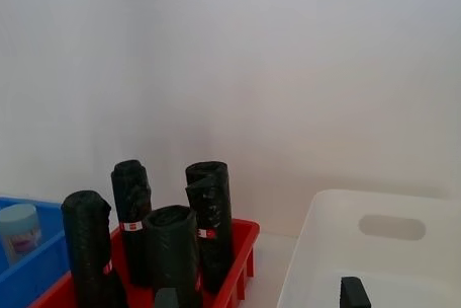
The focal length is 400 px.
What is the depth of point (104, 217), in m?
0.374
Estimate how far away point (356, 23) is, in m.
0.478
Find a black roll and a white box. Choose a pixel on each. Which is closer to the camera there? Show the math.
Black roll: pixel (100, 292), depth ≈ 39.0 cm
White box: pixel (432, 261), depth ≈ 48.1 cm
Depths: 39.0 < 48.1
Answer: black roll
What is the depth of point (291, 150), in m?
0.563
